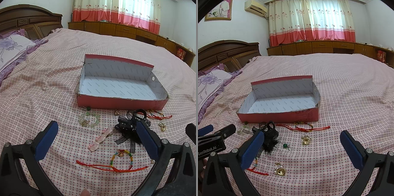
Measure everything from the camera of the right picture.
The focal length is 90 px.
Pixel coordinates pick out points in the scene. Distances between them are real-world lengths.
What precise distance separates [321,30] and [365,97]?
98.82 inches

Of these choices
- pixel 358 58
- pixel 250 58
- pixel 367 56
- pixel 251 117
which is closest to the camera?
pixel 251 117

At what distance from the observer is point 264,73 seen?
747 mm

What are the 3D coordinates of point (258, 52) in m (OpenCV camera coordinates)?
(-0.760, -0.926, 1.607)

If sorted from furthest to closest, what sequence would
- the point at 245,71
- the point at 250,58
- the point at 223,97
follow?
the point at 250,58, the point at 245,71, the point at 223,97

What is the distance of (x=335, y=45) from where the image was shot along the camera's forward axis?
186.0 centimetres

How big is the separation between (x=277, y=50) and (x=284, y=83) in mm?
2138

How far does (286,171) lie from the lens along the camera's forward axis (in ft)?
0.46

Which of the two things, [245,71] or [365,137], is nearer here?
[365,137]

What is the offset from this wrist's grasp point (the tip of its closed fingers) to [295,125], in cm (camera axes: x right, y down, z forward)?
(-1.1, 2.9, 12.2)

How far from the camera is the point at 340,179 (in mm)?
102

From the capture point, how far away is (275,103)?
1.191 ft

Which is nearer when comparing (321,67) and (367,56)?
(321,67)

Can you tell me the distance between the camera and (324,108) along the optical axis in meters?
0.30

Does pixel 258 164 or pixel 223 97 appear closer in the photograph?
pixel 258 164

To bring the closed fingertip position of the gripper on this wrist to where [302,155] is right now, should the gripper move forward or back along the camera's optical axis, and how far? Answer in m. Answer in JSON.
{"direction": "forward", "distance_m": 0.043}

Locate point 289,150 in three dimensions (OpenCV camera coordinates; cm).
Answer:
(-1.6, 11.7, 18.7)

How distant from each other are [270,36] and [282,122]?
259.3cm

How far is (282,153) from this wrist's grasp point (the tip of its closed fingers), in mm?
100

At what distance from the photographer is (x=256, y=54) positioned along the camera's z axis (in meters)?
1.53

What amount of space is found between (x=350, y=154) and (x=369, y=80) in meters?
0.51

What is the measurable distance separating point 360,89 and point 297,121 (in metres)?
0.30

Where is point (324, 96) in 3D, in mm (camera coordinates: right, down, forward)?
(114, -8, 357)

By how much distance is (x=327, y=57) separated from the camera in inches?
36.90

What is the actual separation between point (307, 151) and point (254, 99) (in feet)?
1.09

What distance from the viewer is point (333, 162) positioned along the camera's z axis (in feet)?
0.45

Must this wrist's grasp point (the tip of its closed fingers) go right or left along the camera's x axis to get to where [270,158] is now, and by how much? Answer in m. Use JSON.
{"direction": "left", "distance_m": 0.067}
